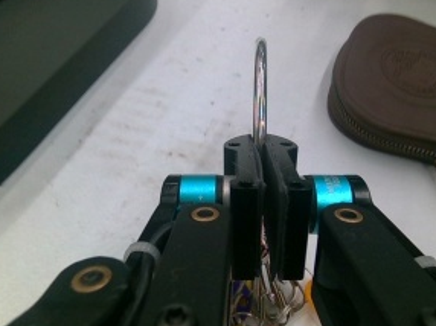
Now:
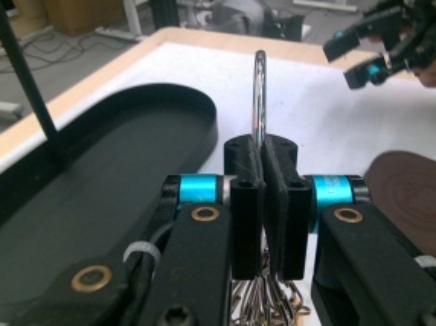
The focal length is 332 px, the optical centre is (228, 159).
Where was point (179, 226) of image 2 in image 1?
on the gripper
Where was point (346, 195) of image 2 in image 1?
on the gripper
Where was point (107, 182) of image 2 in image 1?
[1, 60]
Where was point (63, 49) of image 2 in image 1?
out of view
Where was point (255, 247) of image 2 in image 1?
on the gripper
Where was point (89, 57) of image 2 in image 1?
out of view
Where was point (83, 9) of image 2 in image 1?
out of view
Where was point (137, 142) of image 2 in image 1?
[47, 11]
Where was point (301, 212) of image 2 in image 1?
on the gripper
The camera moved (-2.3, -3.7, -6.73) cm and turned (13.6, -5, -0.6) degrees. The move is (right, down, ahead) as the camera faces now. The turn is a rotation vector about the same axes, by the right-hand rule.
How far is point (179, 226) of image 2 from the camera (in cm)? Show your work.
In image 1: it moves with the camera, so can't triangulate
Depth ≈ 6.9 cm
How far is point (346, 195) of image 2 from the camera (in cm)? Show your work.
In image 1: it moves with the camera, so can't triangulate
Depth ≈ 8.5 cm
